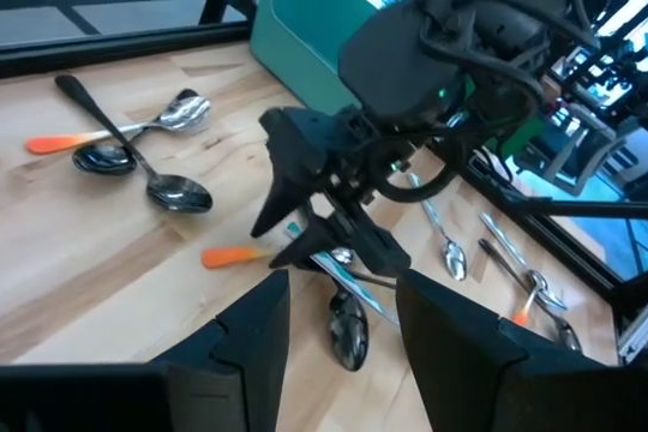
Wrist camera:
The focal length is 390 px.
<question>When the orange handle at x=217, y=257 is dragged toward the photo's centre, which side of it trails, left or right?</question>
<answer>Left</answer>
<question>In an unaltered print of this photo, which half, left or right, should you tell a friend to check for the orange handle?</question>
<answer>Left</answer>
